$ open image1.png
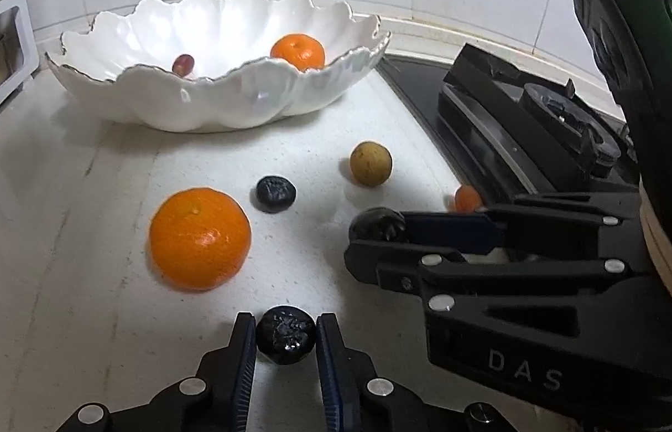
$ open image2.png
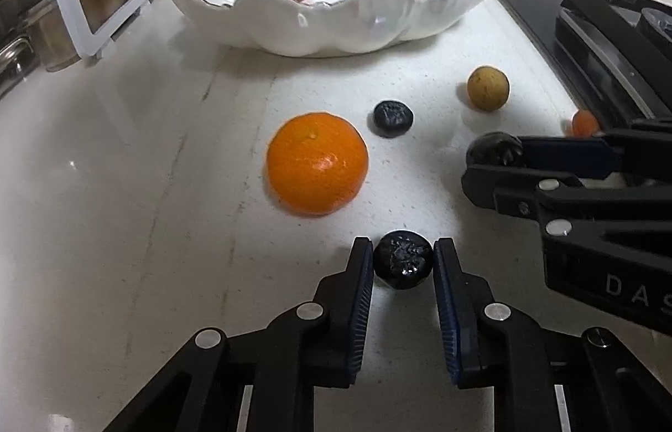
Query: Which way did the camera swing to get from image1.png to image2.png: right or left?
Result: left
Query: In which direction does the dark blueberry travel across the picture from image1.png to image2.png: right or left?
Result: right
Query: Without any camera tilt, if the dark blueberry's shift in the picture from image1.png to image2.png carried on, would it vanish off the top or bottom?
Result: top
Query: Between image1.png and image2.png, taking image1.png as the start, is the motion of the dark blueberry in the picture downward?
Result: no
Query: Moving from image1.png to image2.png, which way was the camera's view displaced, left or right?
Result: left
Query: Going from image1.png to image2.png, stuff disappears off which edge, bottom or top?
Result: top
